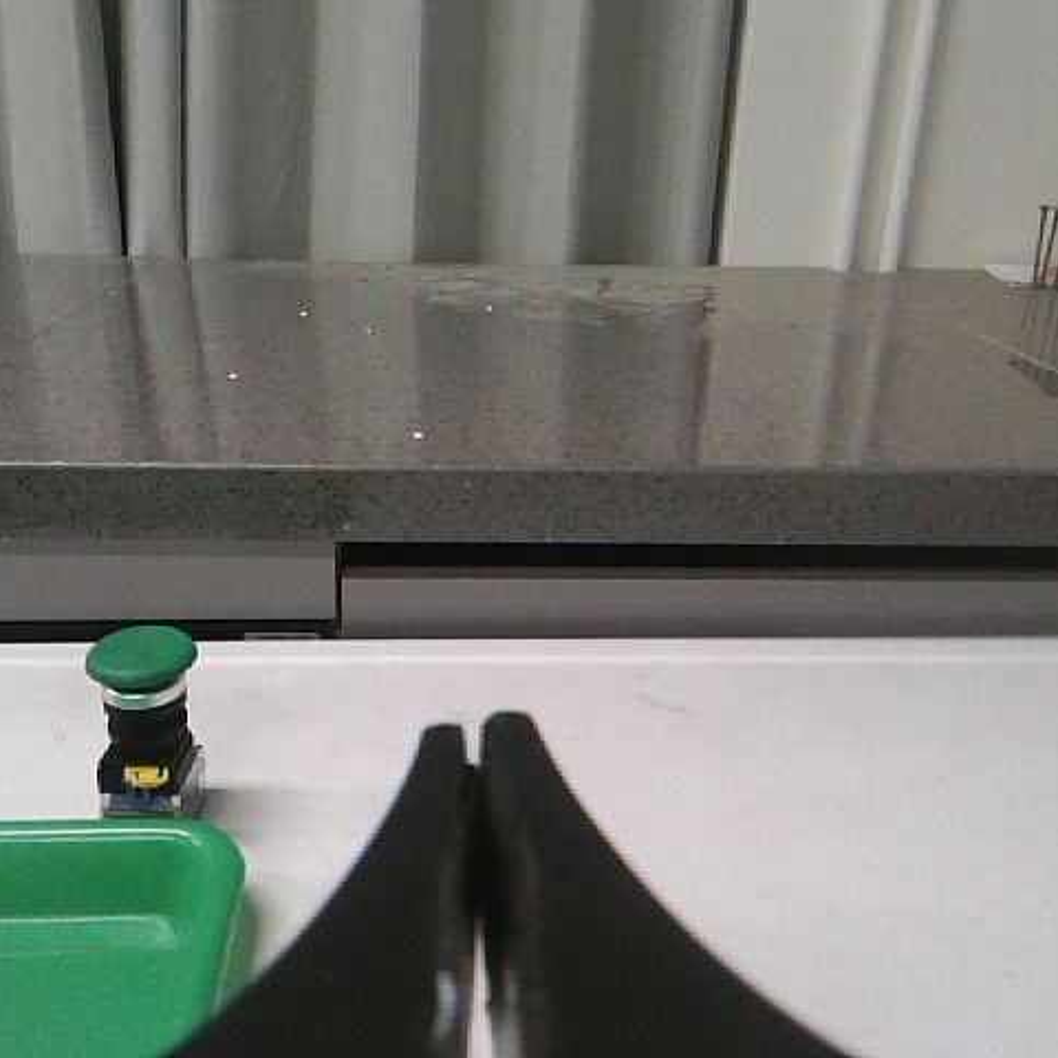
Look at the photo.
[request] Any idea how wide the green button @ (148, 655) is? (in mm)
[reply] It's about 37 mm across.
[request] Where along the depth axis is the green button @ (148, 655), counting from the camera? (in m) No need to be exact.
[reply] The green button @ (148, 655) sits about 0.39 m away.
